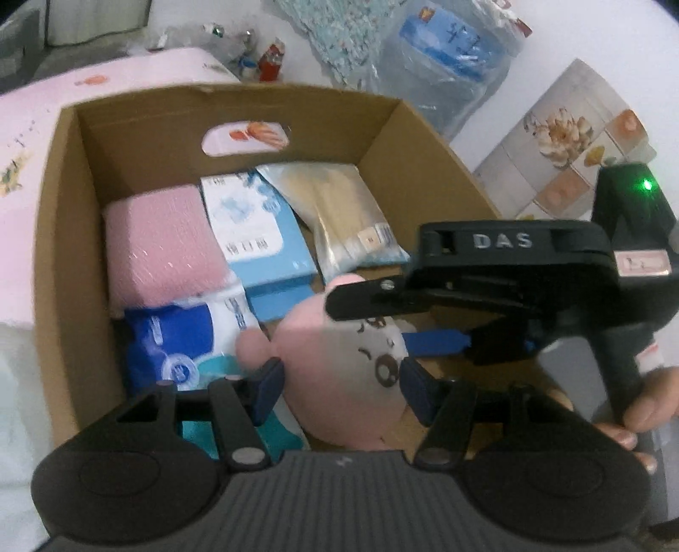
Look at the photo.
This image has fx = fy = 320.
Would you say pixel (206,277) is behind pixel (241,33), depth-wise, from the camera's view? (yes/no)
no
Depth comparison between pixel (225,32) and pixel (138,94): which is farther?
pixel (225,32)
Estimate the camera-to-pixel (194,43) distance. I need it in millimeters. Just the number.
1060
